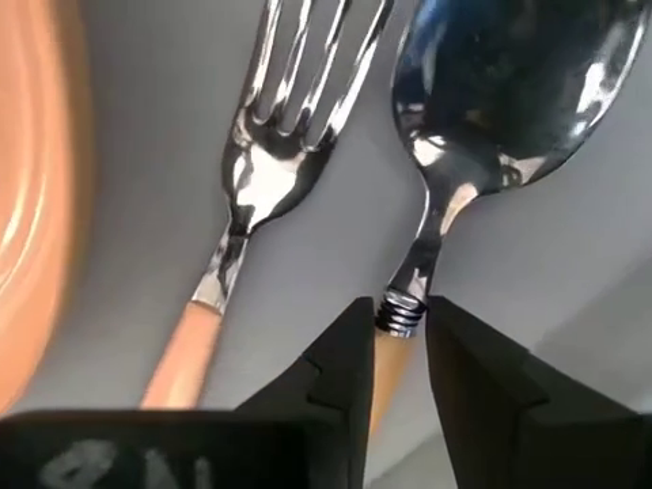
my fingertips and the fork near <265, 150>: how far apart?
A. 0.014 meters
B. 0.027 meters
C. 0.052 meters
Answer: C
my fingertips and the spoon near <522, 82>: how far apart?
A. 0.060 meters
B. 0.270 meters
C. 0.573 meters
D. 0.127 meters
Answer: A
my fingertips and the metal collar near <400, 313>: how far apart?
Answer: 0.006 meters
